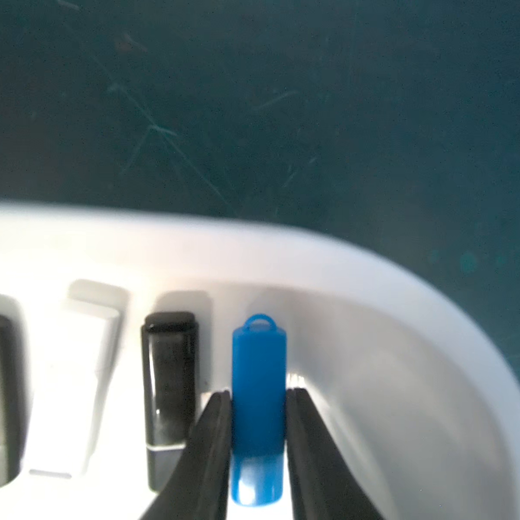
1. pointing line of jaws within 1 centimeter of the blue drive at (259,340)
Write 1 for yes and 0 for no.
0
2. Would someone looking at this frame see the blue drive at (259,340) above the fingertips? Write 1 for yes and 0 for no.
1
